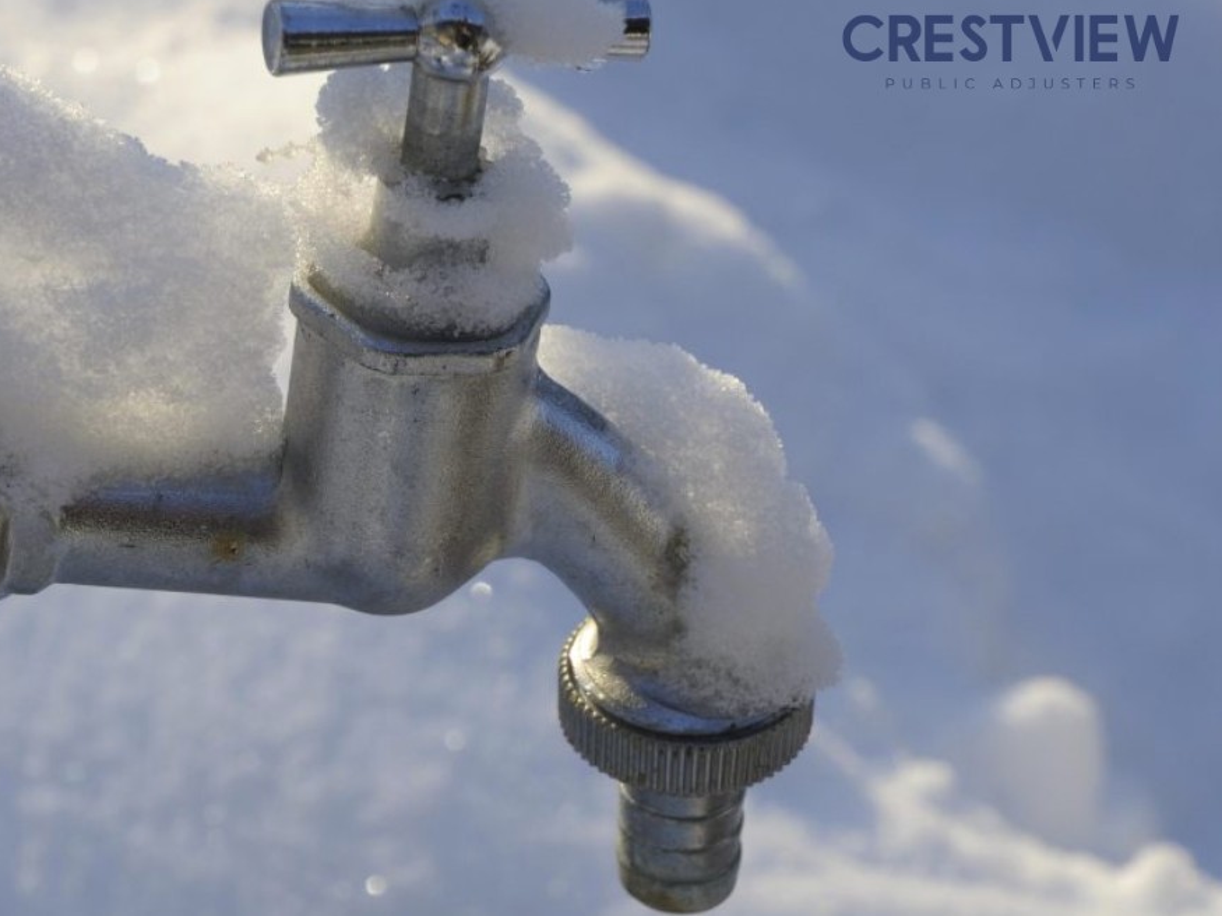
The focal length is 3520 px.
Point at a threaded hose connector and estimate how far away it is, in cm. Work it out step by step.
Position in the image: (676, 785)
Opposite edges: (571, 634), (736, 880)
Size in the image = sqrt((736 - 571)^2 + (880 - 634)^2) = 296 px
Actual size: about 4.2 cm
Distance = focal length * actual size / size in the image = 3520 * 4.2 / 296 = 49.9 cm
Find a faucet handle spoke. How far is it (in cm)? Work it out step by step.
Position in the image: (436, 62)
Opposite edges: (261, 55), (644, 55)
Size in the image = 644 - 261 = 383 px
Actual size: about 4.7 cm
Distance = focal length * actual size / size in the image = 3520 * 4.7 / 383 = 43.2 cm
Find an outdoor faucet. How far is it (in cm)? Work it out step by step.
Position in the image: (442, 479)
Opposite edges: (267, 9), (710, 901)
Size in the image = sqrt((710 - 267)^2 + (901 - 9)^2) = 996 px
Actual size: about 13.3 cm
Distance = focal length * actual size / size in the image = 3520 * 13.3 / 996 = 47.0 cm
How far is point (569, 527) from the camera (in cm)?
48.4
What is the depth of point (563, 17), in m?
0.445
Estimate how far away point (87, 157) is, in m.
0.482
